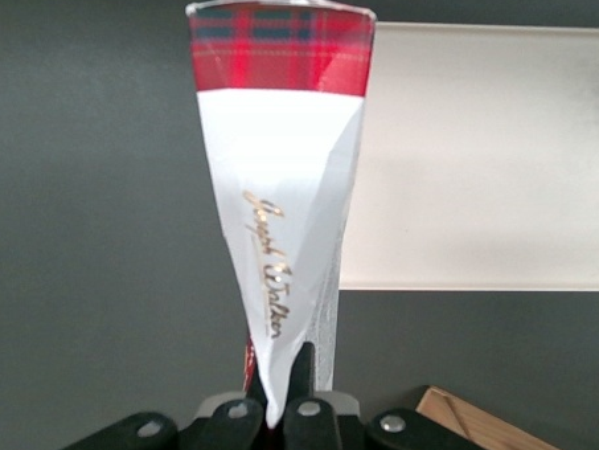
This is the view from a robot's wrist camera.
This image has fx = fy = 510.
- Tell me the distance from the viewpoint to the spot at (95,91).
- 50.8 cm
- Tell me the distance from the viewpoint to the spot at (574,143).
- 50.9 cm
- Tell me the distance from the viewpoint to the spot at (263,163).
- 12.0 cm
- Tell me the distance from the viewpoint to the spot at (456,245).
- 52.6 cm
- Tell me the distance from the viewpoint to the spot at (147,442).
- 10.7 cm
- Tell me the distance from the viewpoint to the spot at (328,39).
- 11.8 cm
